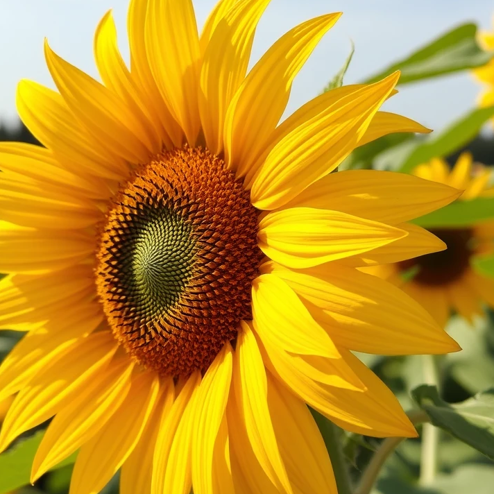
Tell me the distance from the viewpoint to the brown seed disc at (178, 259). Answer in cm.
46.7
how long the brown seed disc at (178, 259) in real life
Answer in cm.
9.6
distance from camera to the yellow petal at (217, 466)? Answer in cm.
39.4
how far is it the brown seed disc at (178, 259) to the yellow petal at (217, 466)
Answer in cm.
10.5
